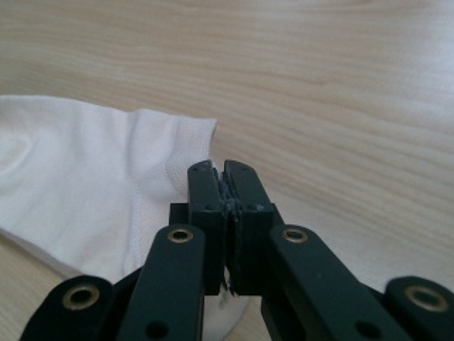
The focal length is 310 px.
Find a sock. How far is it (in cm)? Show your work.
Pixel: (65, 166)
Endpoints: (62, 272), (84, 103)
Span in the image = √((84 − 62)² + (272 − 103)²) = 170 px
True span ≈ 10.1 cm
Distance from the camera = focal length × true span ÷ span in the image = 310 × 10.1 ÷ 170 = 18.4 cm
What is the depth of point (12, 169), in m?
0.186
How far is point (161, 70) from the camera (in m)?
0.241
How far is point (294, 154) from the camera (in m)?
0.171
